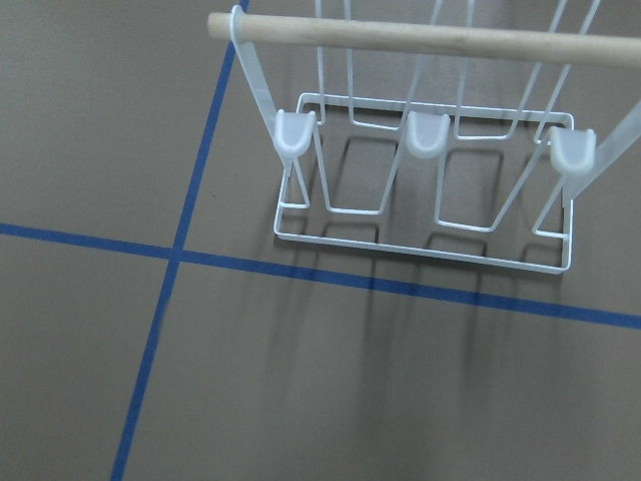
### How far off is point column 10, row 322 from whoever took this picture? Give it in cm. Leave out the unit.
39.8

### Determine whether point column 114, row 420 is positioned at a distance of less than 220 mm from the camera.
No.

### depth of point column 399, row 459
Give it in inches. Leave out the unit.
13.1

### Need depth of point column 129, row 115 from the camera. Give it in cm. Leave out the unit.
44.1

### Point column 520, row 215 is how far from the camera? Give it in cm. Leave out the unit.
36.8

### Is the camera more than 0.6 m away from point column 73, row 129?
No.

